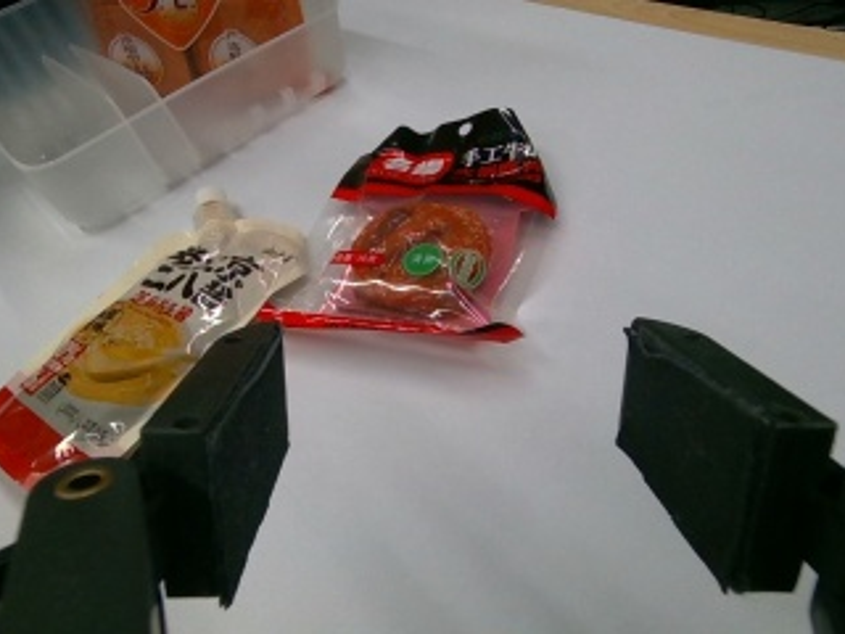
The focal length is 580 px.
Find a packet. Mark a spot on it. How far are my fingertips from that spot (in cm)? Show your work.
Where the fingertips would meet: pixel (451, 350), depth ≈ 11.2 cm
Packet: pixel (67, 416), depth ≈ 23.0 cm
Forward = object depth − fingertip depth = 23.0 − 11.2 = 11.8 cm
Right of the fingertips ≈ -14.5 cm
Down from the fingertips ≈ 3.4 cm
Total distance = √(forward² + right² + down²) = √(11.8² + (-14.5)² + 3.4²) = 19.0 cm
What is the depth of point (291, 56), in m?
0.367
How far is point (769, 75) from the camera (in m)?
0.319
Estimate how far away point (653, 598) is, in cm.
16.1
